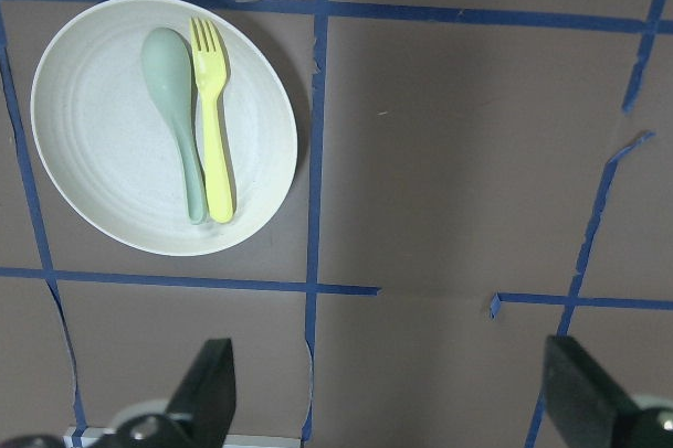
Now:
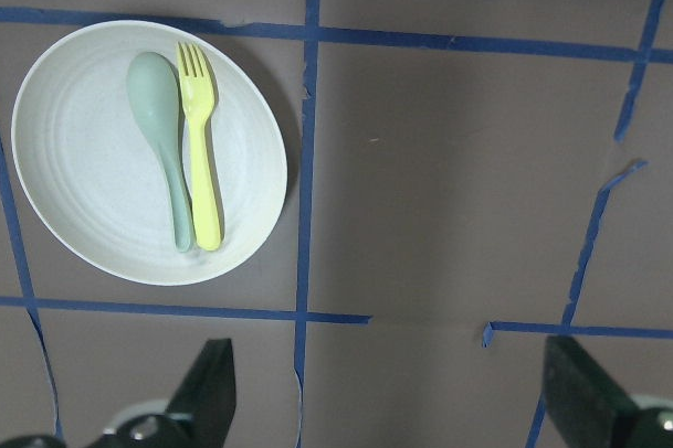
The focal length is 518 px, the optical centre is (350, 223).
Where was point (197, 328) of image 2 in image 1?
[211, 299]
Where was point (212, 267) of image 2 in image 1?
[225, 239]
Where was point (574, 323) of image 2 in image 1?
[581, 295]
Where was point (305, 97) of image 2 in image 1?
[315, 71]
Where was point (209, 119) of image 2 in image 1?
[221, 94]
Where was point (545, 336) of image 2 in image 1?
[551, 308]
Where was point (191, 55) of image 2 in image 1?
[204, 30]
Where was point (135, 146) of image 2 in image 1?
[150, 120]
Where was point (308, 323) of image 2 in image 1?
[319, 295]
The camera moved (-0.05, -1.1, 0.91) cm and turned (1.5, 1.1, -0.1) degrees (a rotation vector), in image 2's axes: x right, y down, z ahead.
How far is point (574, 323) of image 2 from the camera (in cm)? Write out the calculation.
In image 1: (581, 295)
Lens distortion: small
Corrected for the turn = (581, 295) rotated by (-1.5, -1.1, 0.1) degrees = (570, 309)
Parallax in y = 309 - 323 = -14 px
Pixels from centre = 309 - 223 = 86 px
Depth = (focal length * move down - pixels from centre * move ahead) / parallax = (518 * (-1.1) - 86 * 0.91) / (-14) = (-569.8 - 78.26) / (-14) = -648.06 / (-14) = 46.3 cm
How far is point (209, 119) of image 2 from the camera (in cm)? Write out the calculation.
In image 1: (221, 94)
Lens distortion: small
Corrected for the turn = (221, 94) rotated by (-1.5, -1.1, 0.1) degrees = (211, 107)
Parallax in y = 107 - 119 = -12 px
Pixels from centre = 107 - 223 = -116 px
Depth = (focal length * move down - pixels from centre * move ahead) / parallax = (518 * (-1.1) - (-116) * 0.91) / (-12) = (-569.8 - (-105.56)) / (-12) = -464.24 / (-12) = 38.7 cm
